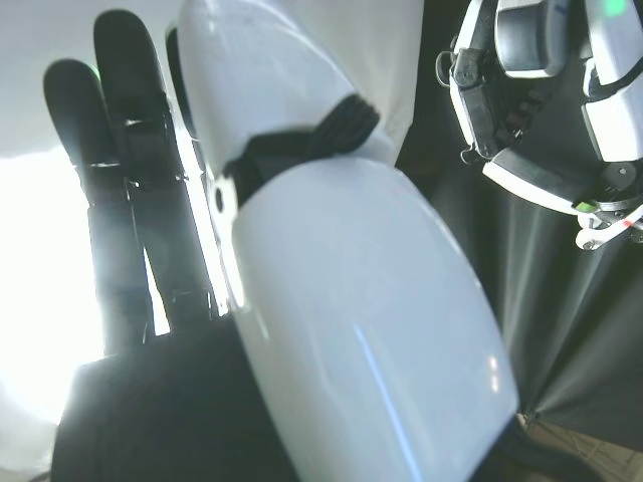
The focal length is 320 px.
(1) How far is the spot at [617, 78] from me, looking through this camera?
Solution: 14cm.
